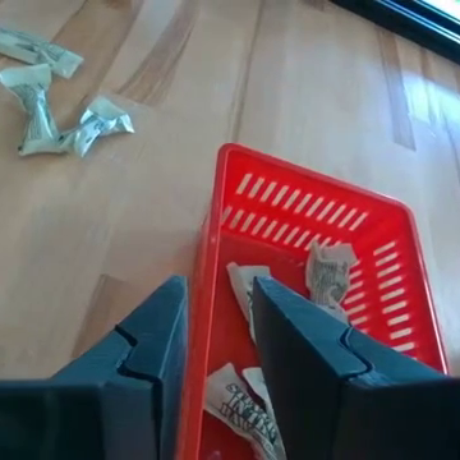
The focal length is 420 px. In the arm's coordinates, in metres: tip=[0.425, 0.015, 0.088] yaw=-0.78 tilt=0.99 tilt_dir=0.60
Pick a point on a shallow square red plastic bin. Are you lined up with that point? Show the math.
Shallow square red plastic bin: pixel (284, 206)
Going straight down, the gripper lands at: (150, 387)
Error right in the picture ≈ 0.062 m
Error up in the picture ≈ 0.091 m
Picture right, in the arm's axes = (cos(yaw), sin(yaw)) = (cos(-0.78), sin(-0.78)) = (0.711, -0.703)
Picture up, in the arm's axes = (-sin(yaw), cos(yaw)) = (0.703, 0.711)
Move = error right · picture right + error up · picture up = 0.062 · (0.711, -0.703) + 0.091 · (0.703, 0.711) = (0.108, 0.021) m
Target = tip + move = (0.425, 0.015) + (0.108, 0.021) = (0.533, 0.036) m
Distance to move = √(0.108² + 0.021²) = 0.110 m
Lined up (within 0.02 m)? 0.110 ≥ 0.02, so no
